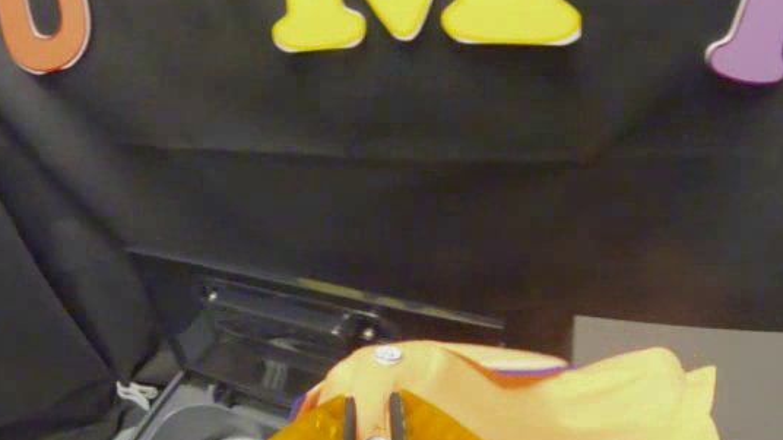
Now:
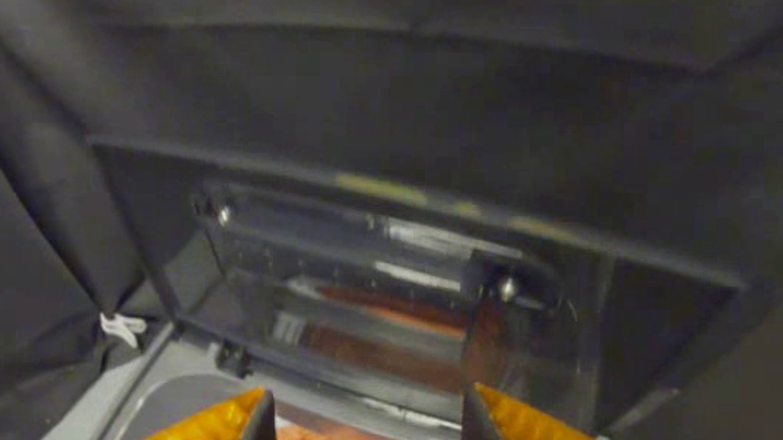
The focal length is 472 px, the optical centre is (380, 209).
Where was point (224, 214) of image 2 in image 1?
[213, 295]
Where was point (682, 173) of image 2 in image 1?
[582, 243]
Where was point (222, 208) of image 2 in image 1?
[212, 292]
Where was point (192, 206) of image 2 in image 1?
[194, 292]
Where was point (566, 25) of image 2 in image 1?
[460, 142]
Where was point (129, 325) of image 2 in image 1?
[142, 391]
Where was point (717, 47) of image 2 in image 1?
[590, 140]
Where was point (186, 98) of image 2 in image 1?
[186, 204]
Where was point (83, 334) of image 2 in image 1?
[102, 398]
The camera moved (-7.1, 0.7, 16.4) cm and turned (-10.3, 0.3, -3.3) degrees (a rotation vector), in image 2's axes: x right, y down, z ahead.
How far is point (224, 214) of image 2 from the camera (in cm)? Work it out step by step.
Same point in image 1: (213, 295)
Lens distortion: too large to triangulate
Depth ≈ 24.2 cm
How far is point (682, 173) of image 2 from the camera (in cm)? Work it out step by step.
Same point in image 1: (582, 243)
Lens distortion: too large to triangulate
Depth ≈ 47.0 cm
